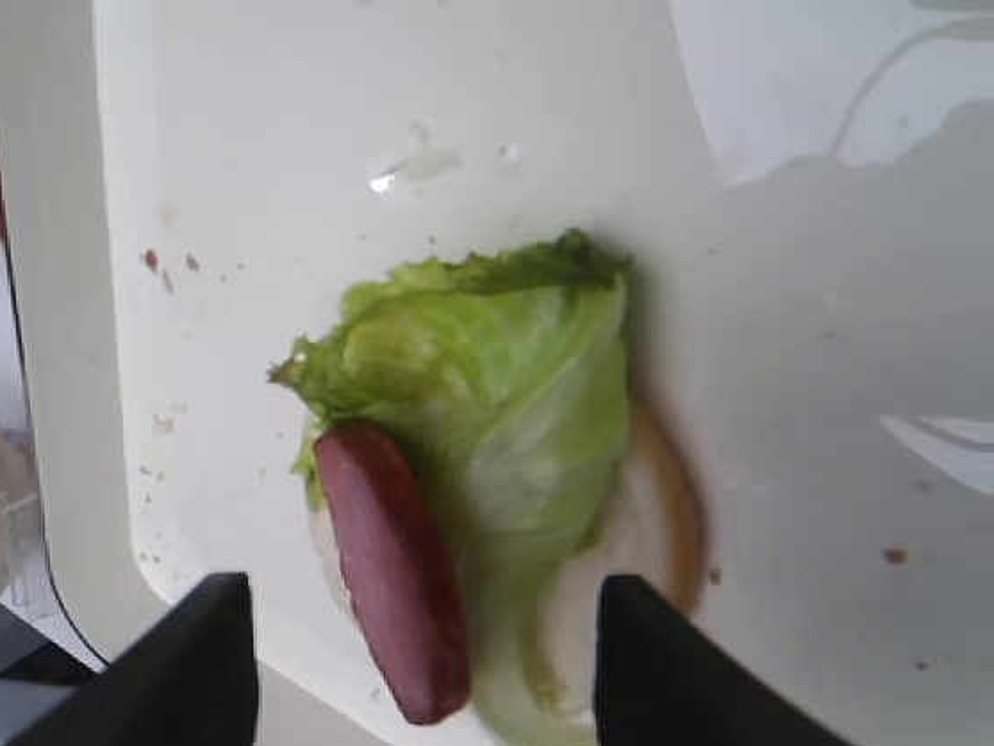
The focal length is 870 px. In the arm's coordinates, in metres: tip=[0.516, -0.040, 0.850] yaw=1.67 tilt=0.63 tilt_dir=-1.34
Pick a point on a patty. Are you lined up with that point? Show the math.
Patty: pixel (395, 561)
Where the gripper would land if lowered vertically: (565, 509)
Gap right in the image ≈ -0.025 m
Gap up in the image ≈ -0.013 m
Image right, in the arm's axes = (cos(yaw), sin(yaw)) = (cos(1.67), sin(1.67)) = (-0.099, 0.995)
Image up, in the arm's axes = (-sin(yaw), cos(yaw)) = (-0.995, -0.099)
Move = gap right × image right + gap up × image up = -0.025 × (-0.099, 0.995) + (-0.013) × (-0.995, -0.099) = (0.015, -0.024) m
Target = tip + move = (0.516, -0.040) + (0.015, -0.024) = (0.531, -0.064) m
Length of the move = √(0.015² + (-0.024)²) = 0.028 m
Lined up (within 0.02 m)? 0.028 ≥ 0.02, so no
